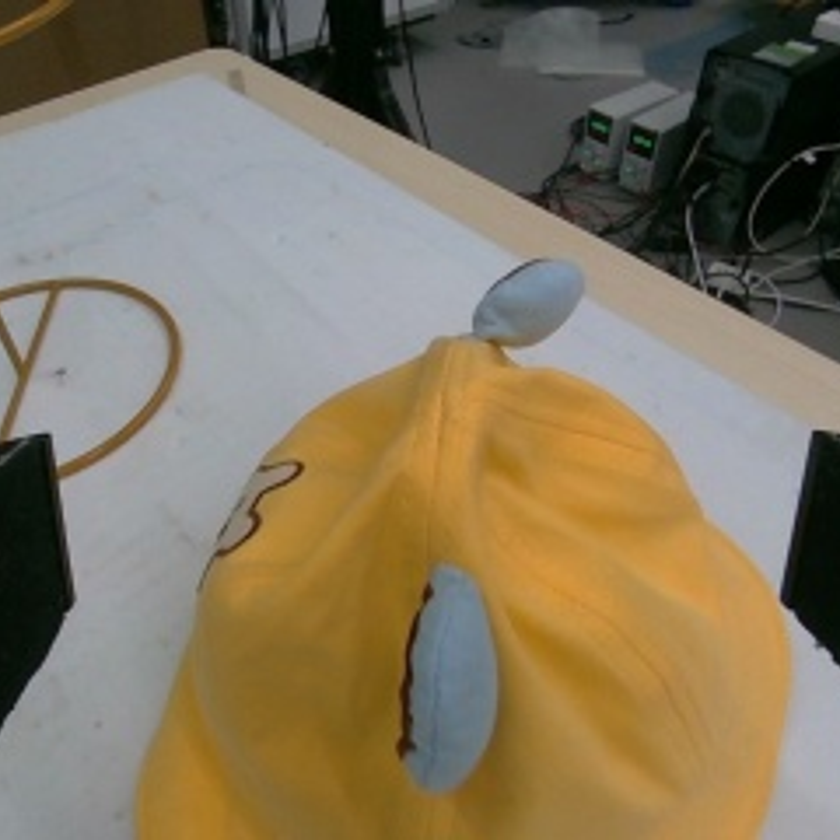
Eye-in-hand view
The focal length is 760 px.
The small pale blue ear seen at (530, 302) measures 30 mm across.
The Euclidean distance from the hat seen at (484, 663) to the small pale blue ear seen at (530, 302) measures 100 mm.
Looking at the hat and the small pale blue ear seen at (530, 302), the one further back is the small pale blue ear.
